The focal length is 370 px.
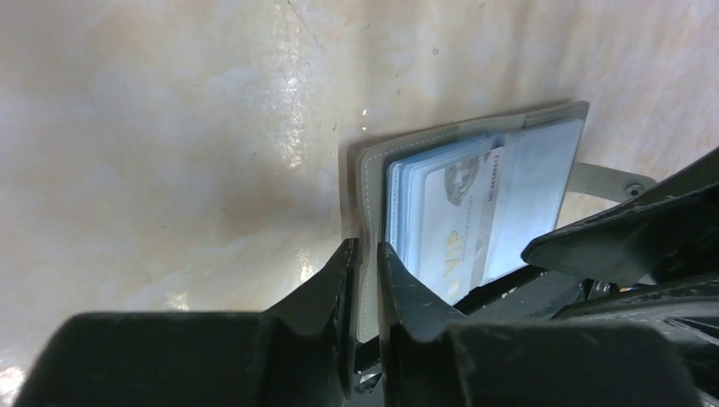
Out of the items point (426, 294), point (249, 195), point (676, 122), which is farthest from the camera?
point (676, 122)

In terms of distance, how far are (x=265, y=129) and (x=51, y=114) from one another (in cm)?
5.6

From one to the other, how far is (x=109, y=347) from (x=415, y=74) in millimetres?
138

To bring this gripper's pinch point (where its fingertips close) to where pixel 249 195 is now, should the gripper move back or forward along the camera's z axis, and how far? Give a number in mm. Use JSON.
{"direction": "back", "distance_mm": 20}

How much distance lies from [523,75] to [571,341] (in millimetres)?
179

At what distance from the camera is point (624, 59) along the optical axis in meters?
0.23

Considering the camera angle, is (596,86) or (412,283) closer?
(412,283)

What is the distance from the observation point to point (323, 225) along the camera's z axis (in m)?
0.15

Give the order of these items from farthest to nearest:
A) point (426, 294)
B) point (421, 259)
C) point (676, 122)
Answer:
1. point (676, 122)
2. point (421, 259)
3. point (426, 294)

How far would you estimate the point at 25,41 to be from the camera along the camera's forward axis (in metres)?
0.08

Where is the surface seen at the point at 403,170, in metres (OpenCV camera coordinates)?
(0.015, -0.014, 0.150)

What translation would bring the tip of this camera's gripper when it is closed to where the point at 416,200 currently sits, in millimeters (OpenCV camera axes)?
(22, -21, 9)

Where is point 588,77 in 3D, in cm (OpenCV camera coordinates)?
(13.2, -7.5, 21.5)

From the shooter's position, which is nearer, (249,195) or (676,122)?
(249,195)

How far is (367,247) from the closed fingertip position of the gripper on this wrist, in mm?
16

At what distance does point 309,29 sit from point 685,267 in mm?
185

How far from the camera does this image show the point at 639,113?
0.886ft

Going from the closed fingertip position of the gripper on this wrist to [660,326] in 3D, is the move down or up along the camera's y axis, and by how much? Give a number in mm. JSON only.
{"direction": "down", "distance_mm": 23}

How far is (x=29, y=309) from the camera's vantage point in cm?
10.7

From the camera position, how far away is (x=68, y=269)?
0.353 ft

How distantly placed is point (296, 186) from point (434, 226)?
70mm

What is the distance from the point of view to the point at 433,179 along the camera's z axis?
0.16 m

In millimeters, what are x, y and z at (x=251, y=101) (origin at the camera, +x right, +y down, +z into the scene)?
(-36, -33, 117)

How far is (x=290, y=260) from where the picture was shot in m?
0.15

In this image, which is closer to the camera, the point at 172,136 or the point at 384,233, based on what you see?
the point at 172,136

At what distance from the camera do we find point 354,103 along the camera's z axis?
0.14 meters

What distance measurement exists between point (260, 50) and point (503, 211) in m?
0.15
